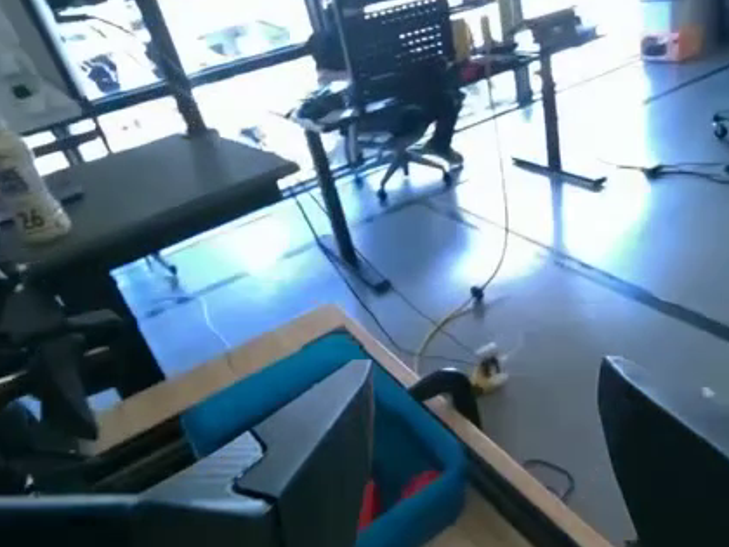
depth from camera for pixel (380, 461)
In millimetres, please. About 541 millimetres.
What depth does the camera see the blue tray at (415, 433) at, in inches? About 20.7 inches.
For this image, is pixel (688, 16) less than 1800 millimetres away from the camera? No.
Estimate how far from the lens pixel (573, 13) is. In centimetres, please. About 257.7 centimetres.
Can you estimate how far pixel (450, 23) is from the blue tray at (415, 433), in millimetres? About 2064 millimetres.
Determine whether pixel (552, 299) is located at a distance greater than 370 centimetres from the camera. No.
